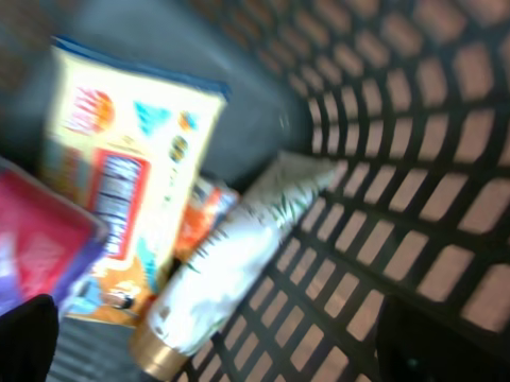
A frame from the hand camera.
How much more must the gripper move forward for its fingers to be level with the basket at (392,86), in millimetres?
Approx. 153 mm
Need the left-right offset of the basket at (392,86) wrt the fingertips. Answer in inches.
4.5 in to the right
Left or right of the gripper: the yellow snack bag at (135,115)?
Left
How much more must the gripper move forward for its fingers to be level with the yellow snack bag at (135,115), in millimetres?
Approx. 202 mm
